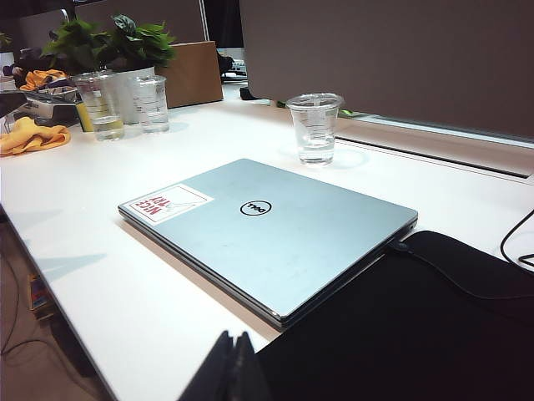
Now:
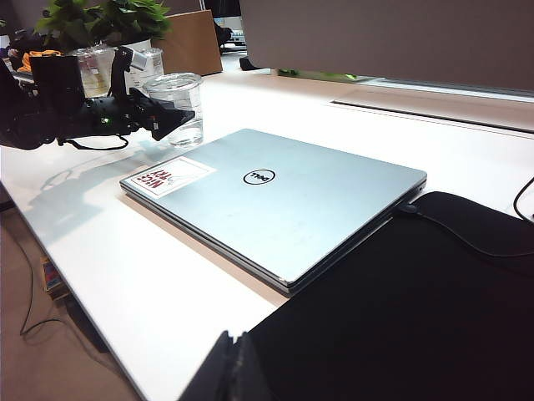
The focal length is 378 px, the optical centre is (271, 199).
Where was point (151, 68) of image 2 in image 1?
[154, 95]
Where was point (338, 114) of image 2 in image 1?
[335, 149]
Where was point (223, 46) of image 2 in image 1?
[224, 75]
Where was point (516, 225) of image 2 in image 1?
[503, 268]
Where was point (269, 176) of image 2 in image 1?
[266, 208]
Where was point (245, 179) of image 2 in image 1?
[242, 209]
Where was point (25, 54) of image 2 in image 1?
[29, 73]
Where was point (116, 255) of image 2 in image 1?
[111, 280]
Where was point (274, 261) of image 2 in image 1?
[269, 295]
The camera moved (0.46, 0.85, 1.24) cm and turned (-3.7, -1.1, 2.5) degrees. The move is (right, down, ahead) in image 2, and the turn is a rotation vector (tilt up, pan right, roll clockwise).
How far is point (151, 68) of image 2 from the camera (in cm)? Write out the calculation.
Same point in image 1: (154, 95)
Lens distortion: small
Corrected for the turn = (154, 95) rotated by (3.7, 1.1, -2.5) degrees = (155, 74)
Parallax in y = 74 - 68 = 6 px, too small to triangulate
Estimated depth ~ 85.0 cm
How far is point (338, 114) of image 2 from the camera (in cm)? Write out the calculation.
Same point in image 1: (335, 149)
Lens distortion: small
Corrected for the turn = (335, 149) rotated by (3.7, 1.1, -2.5) degrees = (340, 121)
Parallax in y = 121 - 114 = 7 px, too small to triangulate
Estimated depth ~ 69.6 cm
